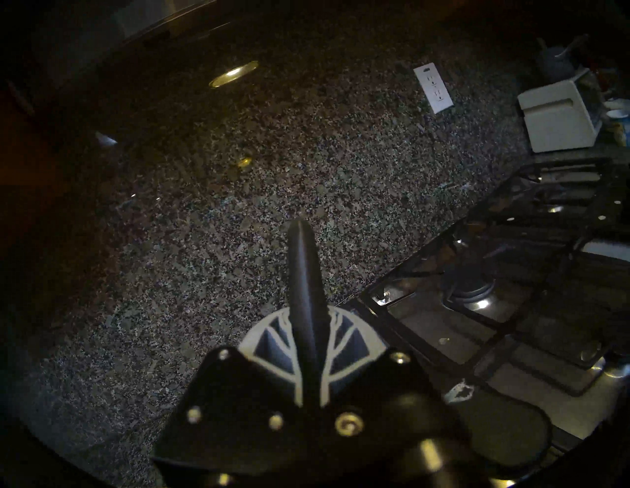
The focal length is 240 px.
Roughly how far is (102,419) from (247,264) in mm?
487

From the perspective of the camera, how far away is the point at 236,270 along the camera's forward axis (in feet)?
1.437

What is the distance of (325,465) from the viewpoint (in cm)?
4.3

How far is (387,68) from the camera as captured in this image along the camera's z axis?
1.534ft

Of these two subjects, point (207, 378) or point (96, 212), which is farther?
point (96, 212)

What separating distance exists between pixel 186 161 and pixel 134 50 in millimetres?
220

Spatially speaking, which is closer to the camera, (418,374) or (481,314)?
(418,374)

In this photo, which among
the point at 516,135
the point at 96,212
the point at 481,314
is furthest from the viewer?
the point at 516,135

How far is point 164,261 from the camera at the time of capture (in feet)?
1.321

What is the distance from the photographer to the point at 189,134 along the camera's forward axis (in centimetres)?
38.9

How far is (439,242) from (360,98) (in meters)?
0.328

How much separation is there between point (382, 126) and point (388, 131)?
0.019 m

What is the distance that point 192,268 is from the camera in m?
0.417

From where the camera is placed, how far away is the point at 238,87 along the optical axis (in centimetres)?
39.9

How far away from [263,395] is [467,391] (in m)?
0.096

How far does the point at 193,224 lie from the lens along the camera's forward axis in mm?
409

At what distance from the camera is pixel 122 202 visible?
1.221 feet

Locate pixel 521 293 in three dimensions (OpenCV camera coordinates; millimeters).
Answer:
(254, 61, 251)

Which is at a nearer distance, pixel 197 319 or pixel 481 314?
pixel 481 314

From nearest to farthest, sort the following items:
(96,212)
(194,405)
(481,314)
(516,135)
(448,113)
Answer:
(194,405) → (481,314) → (96,212) → (448,113) → (516,135)

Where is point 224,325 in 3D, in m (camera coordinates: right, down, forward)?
(-0.165, 0.158, 0.443)

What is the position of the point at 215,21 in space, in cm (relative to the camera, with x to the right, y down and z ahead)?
(-17.0, -39.5, 35.4)

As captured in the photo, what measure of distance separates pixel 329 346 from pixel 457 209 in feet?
1.954
